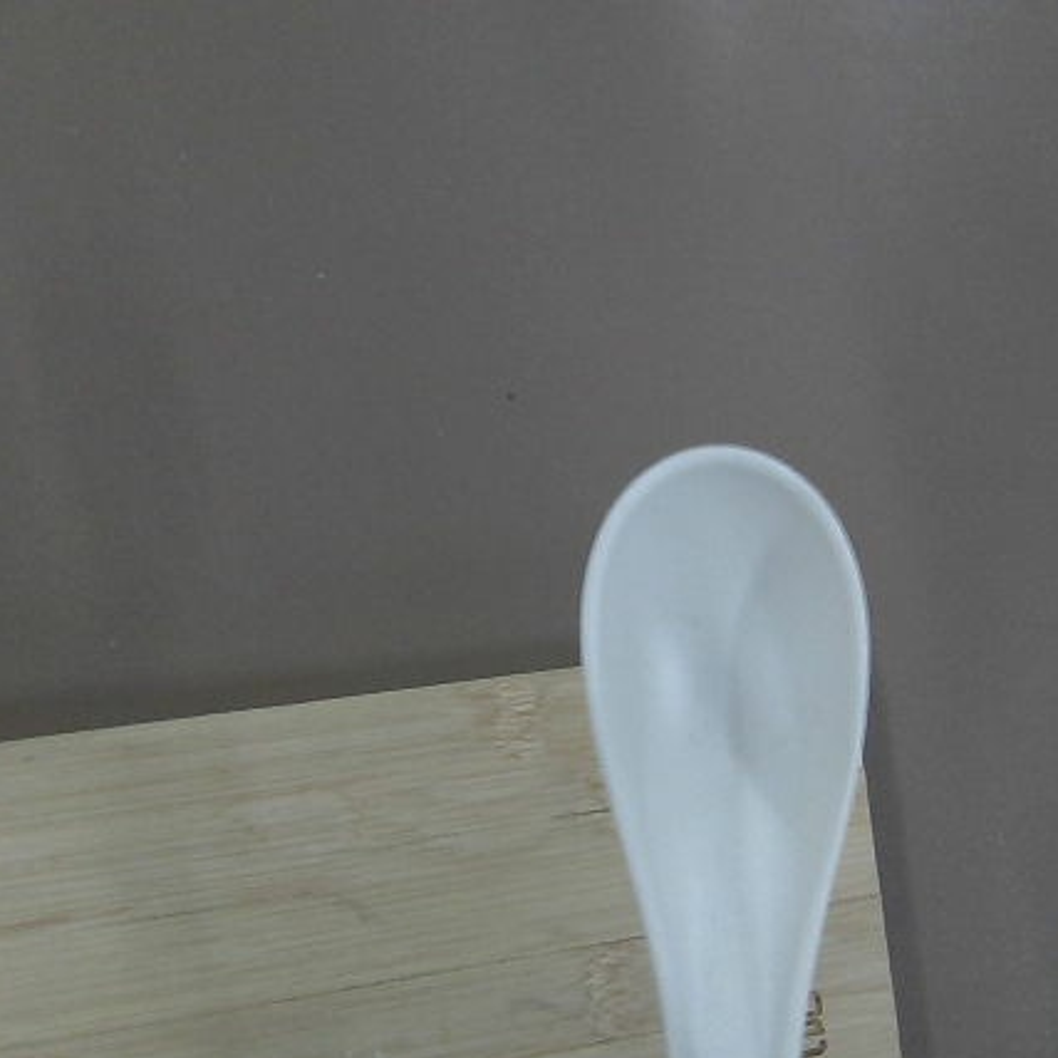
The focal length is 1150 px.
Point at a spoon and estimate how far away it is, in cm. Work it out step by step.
Pixel: (724, 593)
Opposite edges: (615, 817), (846, 817)
Size in pixels = 846 - 615 = 231 px
Physical size ~ 3.3 cm
Distance = focal length * physical size / size in pixels = 1150 * 3.3 / 231 = 16.4 cm
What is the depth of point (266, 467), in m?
0.276
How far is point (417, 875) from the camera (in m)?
0.261
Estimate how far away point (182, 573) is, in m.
0.271
